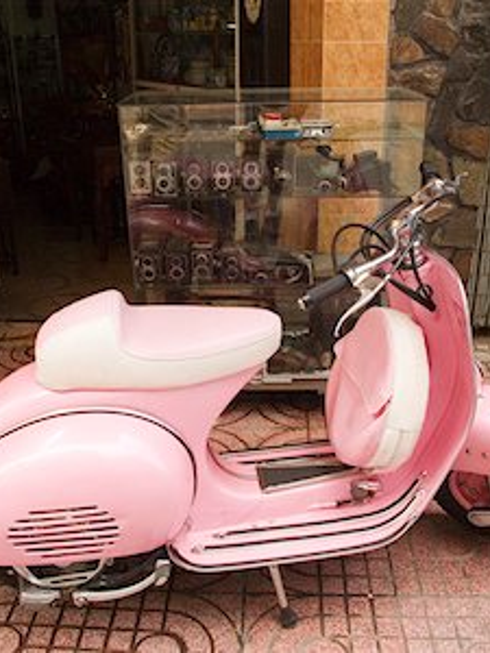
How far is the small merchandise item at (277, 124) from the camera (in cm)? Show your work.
Opposite edges: (257, 126), (300, 126)
Real size ≈ 16.9 cm
Apparent size = 300 − 257 = 43 px
Focal length ≈ 700 px
Distance from the camera = focal length × real size / apparent size = 700 × 16.9 / 43 = 275.1 cm
